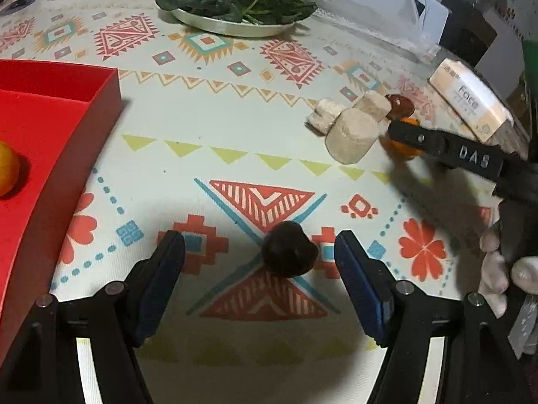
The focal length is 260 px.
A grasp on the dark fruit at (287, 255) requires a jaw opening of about 2.5 cm.
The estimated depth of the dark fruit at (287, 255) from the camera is 11.7 cm.
